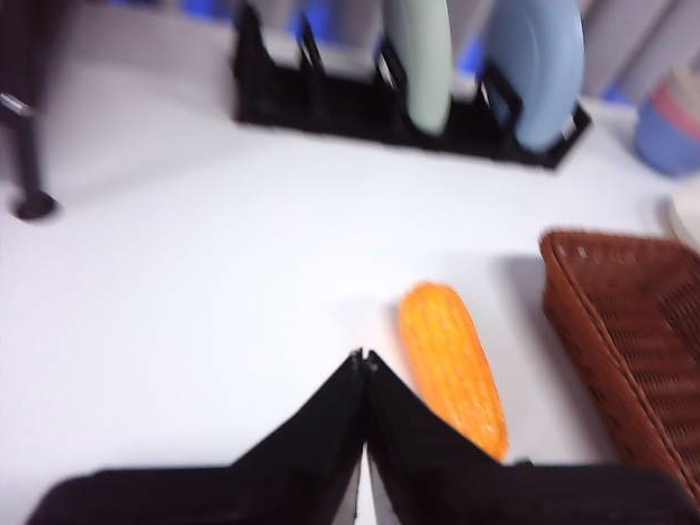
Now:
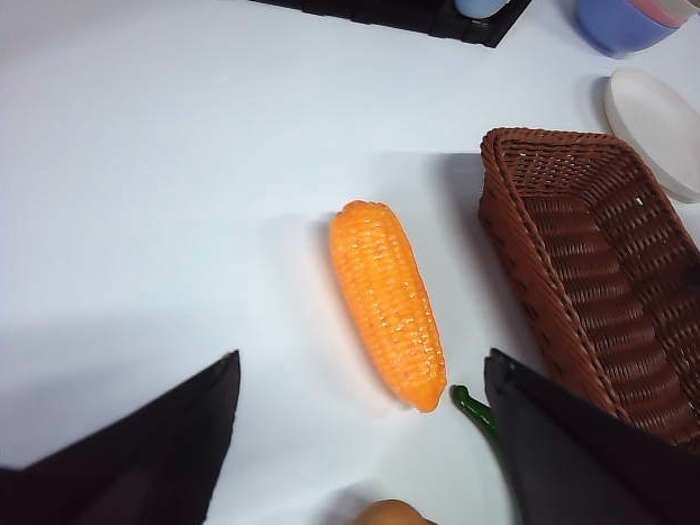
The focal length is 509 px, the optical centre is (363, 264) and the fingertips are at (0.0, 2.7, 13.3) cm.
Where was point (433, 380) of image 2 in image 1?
[494, 441]
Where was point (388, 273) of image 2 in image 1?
[451, 342]
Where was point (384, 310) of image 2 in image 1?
[447, 372]
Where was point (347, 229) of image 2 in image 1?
[414, 304]
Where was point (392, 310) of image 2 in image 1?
[455, 373]
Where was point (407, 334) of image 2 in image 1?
[469, 395]
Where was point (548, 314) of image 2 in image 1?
[616, 395]
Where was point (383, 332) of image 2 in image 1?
[446, 392]
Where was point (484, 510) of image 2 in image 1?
out of view
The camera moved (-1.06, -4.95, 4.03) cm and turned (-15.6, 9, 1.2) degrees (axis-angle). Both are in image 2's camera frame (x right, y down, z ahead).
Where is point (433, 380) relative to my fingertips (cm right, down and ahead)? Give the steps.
Match in image 1: (494, 441)
Lens distortion: small
Without the rotation = (494, 441) rotated by (15.6, -9, -1.2) degrees = (408, 291)
Shift in y = 291 − 380 = -89 px
Pixels from centre = 291 − 264 = 27 px
Depth = (focal length × move down − pixels from centre × move ahead) ÷ shift = (509 × (-4.95) − 27 × 4.03) ÷ (-89) = (-2519.55 − 108.81) ÷ (-89) = -2628.36 ÷ (-89) = 29.5 cm
Right of the camera = (x − centre x) × depth ÷ focal length = (433 − 363) × 29.5 ÷ 509 = 4.1 cm
Down from the camera = (y − centre y) × depth ÷ focal length = (380 − 264) × 29.5 ÷ 509 = 6.7 cm
Offset = (right, down, depth) − fingertips = (4.1, 6.7, 29.5) − (0.0, 2.7, 13.3) = (4.1, 4.0, 16.2) cm
Would the fingertips close on that exact spot? no
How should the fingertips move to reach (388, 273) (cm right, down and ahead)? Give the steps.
Match in image 1: (451, 342)
Lens distortion: small
Without the rotation = (451, 342) rotated by (15.6, -9, -1.2) degrees = (370, 201)
Shift in y = 201 − 273 = -72 px
Pixels from centre = 201 − 264 = -63 px
Depth = (focal length × move down − pixels from centre × move ahead) ÷ shift = (509 × (-4.95) − (-63) × 4.03) ÷ (-72) = (-2519.55 − (-253.89)) ÷ (-72) = -2265.66 ÷ (-72) = 31.5 cm
Right of the camera = (x − centre x) × depth ÷ focal length = (388 − 363) × 31.5 ÷ 509 = 1.5 cm
Down from the camera = (y − centre y) × depth ÷ focal length = (273 − 264) × 31.5 ÷ 509 = 0.6 cm
Offset = (right, down, depth) − fingertips = (1.5, 0.6, 31.5) − (0.0, 2.7, 13.3) = (1.5, -2.1, 18.2) cm
Would the fingertips close on that exact spot? no
